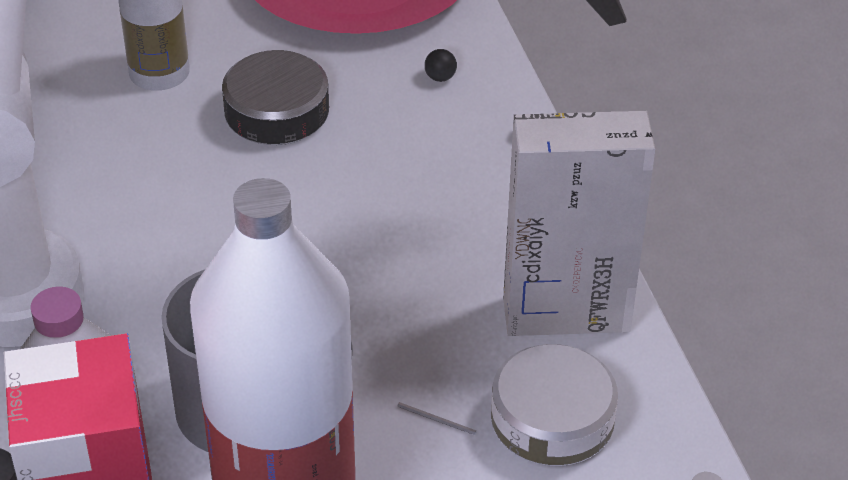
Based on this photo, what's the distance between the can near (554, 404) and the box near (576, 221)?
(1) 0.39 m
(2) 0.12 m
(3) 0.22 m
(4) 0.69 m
2

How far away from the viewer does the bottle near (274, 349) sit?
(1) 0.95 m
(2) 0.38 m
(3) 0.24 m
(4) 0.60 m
1

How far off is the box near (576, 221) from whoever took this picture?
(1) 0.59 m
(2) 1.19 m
2

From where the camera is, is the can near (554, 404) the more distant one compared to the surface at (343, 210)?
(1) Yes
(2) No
2

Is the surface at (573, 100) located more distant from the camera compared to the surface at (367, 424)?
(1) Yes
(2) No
1

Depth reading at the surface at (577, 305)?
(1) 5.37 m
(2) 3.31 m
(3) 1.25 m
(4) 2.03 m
3

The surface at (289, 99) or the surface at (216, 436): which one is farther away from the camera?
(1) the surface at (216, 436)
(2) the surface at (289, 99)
2

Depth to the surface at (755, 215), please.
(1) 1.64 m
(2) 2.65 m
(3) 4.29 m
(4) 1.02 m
2

